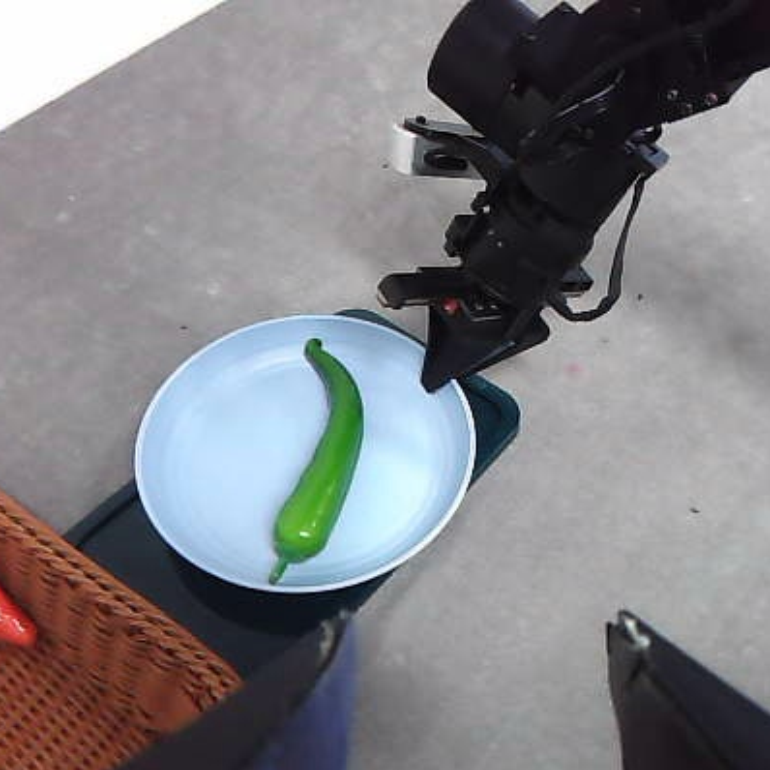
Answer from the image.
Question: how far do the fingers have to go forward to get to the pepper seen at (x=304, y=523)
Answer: 0.344 meters

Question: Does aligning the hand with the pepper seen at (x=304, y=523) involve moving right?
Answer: No

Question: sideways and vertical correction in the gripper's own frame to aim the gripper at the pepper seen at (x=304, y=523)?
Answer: Left: 0.103 meters, down: 0.135 meters

